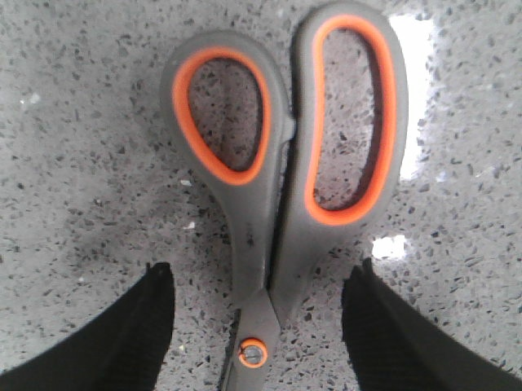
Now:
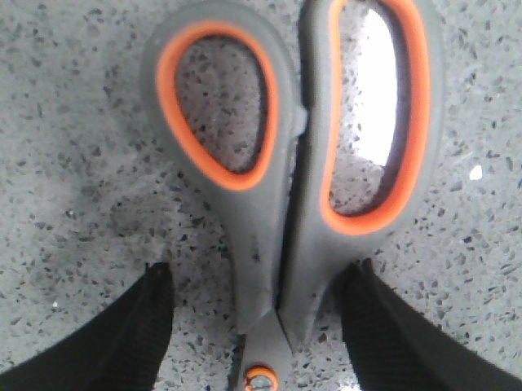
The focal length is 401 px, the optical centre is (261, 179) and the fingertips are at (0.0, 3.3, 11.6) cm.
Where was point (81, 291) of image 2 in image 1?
[103, 268]
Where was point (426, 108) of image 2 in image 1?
[393, 121]
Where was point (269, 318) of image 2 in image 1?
[261, 296]
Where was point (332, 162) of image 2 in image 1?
[316, 164]
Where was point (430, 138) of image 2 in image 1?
[396, 145]
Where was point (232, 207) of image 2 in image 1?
[231, 199]
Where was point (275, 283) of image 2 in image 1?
[266, 264]
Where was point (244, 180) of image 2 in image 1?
[242, 177]
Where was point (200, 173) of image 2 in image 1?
[206, 170]
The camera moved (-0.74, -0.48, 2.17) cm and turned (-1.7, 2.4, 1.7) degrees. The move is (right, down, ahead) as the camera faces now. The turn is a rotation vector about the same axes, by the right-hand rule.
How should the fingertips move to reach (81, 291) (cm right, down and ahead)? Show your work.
Match in image 1: (103, 268)
Lens distortion: small
With the camera's turn undone = (103, 268) rotated by (1.7, -2.4, -1.7) degrees = (87, 262)
Shift in y = 262 - 291 = -29 px
Pixels from centre = 262 - 179 = 83 px
Depth = (focal length · move down - pixels from centre · move ahead) / shift = (401 · (-0.48) - 83 · 2.17) / (-29) = (-192.48 - 180.11) / (-29) = -372.59 / (-29) = 12.8 cm
Right of the camera = (x - centre x) · depth / focal length = (81 - 261) · 12.8 / 401 = -5.7 cm
Down from the camera = (y - centre y) · depth / focal length = (291 - 179) · 12.8 / 401 = 3.6 cm
From the fingertips = (right, down, depth) - fingertips = (-5.7, 3.6, 12.8) - (0.0, 3.3, 11.6) = (-5.7, 0.3, 1.2) cm
Between the fingers? no
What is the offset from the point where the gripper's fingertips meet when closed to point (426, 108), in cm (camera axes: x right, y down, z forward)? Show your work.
Match in image 1: (393, 121)
Lens distortion: small
With the camera's turn undone = (393, 121) rotated by (1.7, -2.4, -1.7) degrees = (373, 106)
Shift in x = 373 - 426 = -53 px
Pixels from centre = 373 - 261 = 112 px
Depth = (focal length · move right - pixels from centre · move ahead) / shift = (401 · (-0.74) - 112 · 2.17) / (-53) = (-296.74 - 243.04) / (-53) = -539.78 / (-53) = 10.2 cm
Right of the camera = (x - centre x) · depth / focal length = (426 - 261) · 10.2 / 401 = 4.2 cm
Down from the camera = (y - centre y) · depth / focal length = (108 - 179) · 10.2 / 401 = -1.8 cm
From the fingertips = (right, down, depth) - fingertips = (4.2, -1.8, 10.2) - (0.0, 3.3, 11.6) = (4.2, -5.1, -1.4) cm
Between the fingers? no
